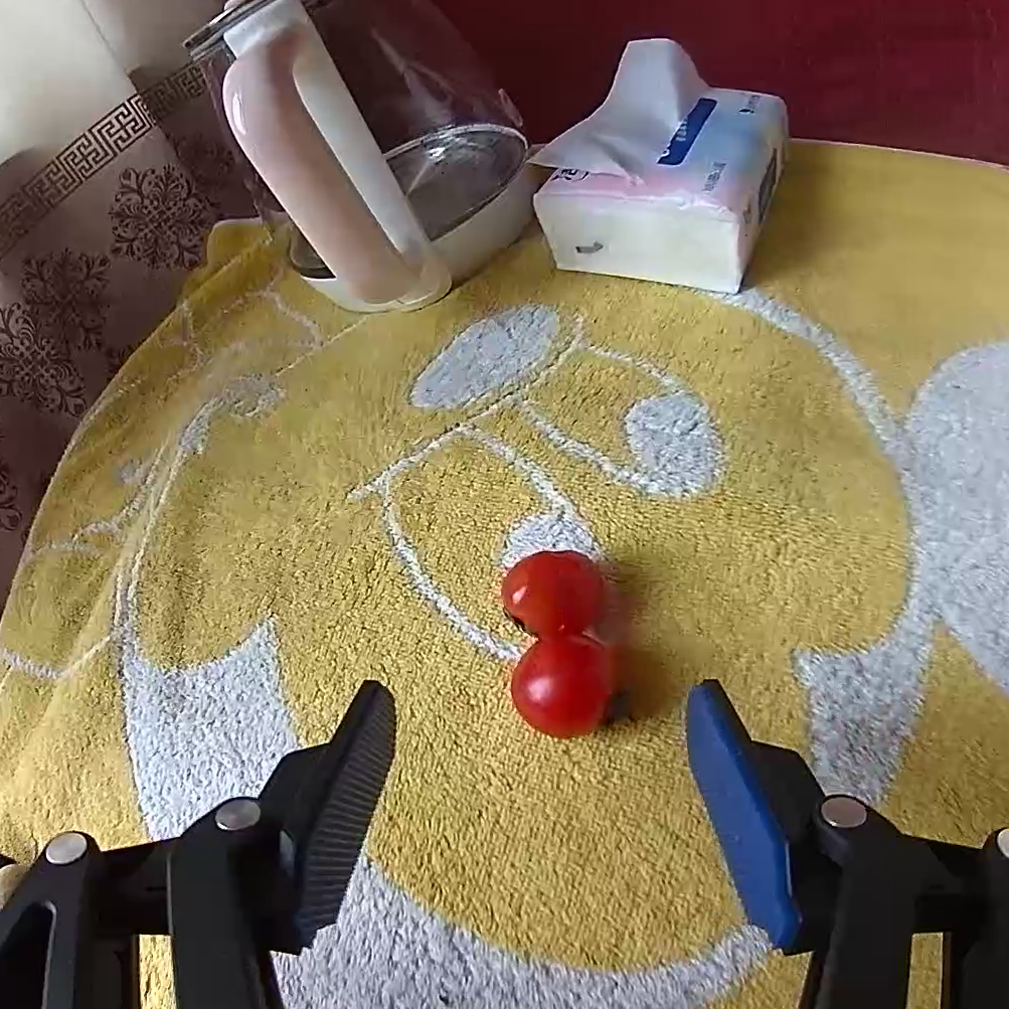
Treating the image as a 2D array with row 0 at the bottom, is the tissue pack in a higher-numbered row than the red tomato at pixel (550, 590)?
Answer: yes
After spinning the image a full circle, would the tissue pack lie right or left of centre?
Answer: right
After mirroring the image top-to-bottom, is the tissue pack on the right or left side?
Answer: right
